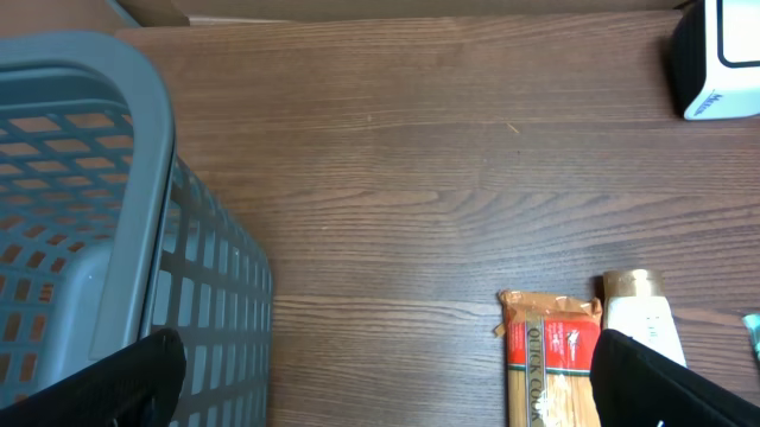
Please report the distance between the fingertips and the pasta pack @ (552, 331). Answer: 31.1 centimetres
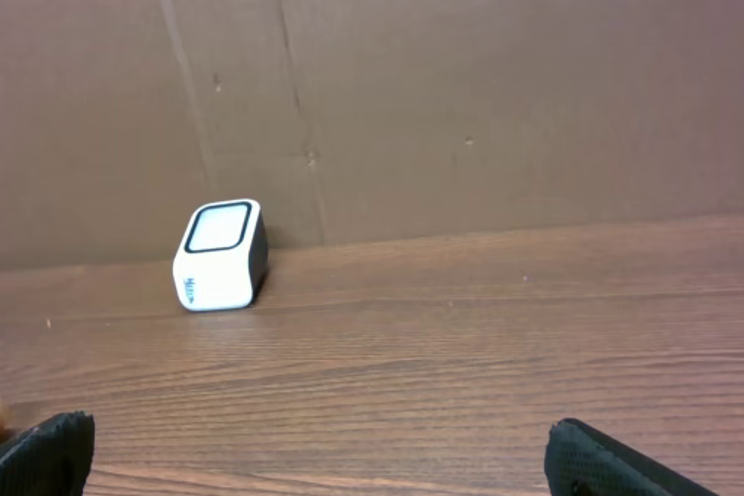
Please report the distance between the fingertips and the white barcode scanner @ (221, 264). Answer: 43.7 centimetres
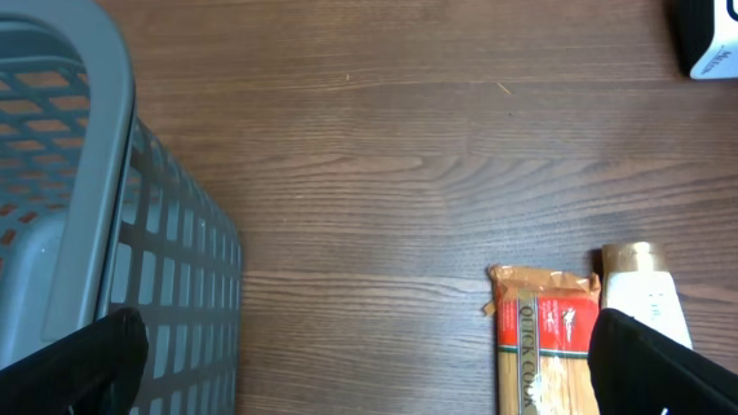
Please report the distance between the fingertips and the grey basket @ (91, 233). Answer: 11.1 centimetres
